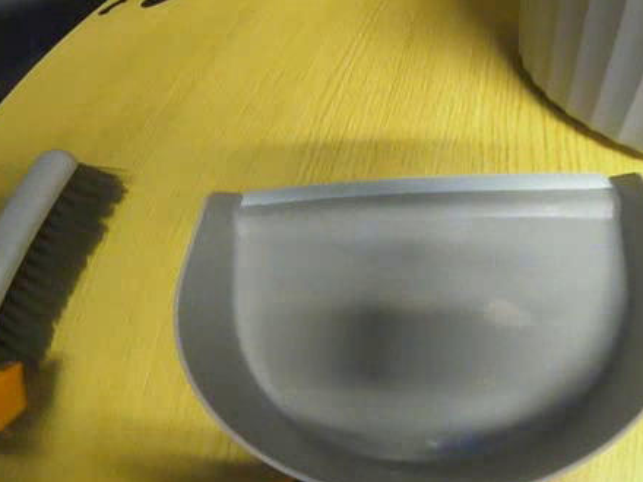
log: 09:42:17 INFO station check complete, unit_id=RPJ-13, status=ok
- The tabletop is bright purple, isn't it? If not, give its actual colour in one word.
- Yellow
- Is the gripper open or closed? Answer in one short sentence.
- It's not possible to tell, because the gripper's jaws can't be clearly seen.
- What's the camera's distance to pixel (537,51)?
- 0.213 m
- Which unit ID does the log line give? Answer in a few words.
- Unit ID RPJ-13
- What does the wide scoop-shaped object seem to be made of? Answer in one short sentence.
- It seems to be made of plastic.
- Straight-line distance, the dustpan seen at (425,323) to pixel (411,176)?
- 0.108 m
